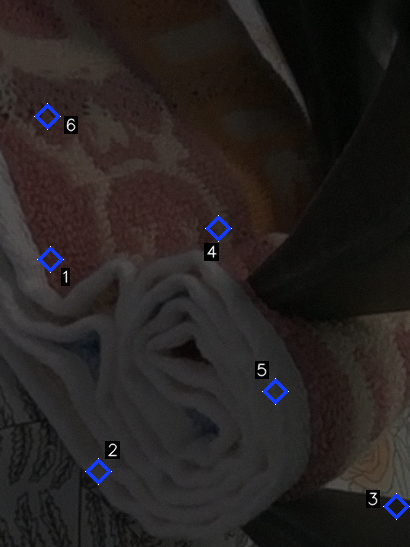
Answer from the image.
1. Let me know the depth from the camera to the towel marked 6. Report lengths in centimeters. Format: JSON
{"value_cm": 15.8}
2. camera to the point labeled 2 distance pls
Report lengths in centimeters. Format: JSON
{"value_cm": 12.8}
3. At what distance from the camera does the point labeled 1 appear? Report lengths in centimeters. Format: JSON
{"value_cm": 13.9}
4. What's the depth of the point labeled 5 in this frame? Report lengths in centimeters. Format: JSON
{"value_cm": 12.2}
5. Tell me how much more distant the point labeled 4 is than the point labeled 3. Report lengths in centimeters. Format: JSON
{"value_cm": 5.3}
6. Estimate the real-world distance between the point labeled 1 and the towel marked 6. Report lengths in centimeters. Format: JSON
{"value_cm": 3.5}
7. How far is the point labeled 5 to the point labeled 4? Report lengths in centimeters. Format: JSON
{"value_cm": 5.9}
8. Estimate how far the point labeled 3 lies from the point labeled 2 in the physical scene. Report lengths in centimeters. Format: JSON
{"value_cm": 4.9}
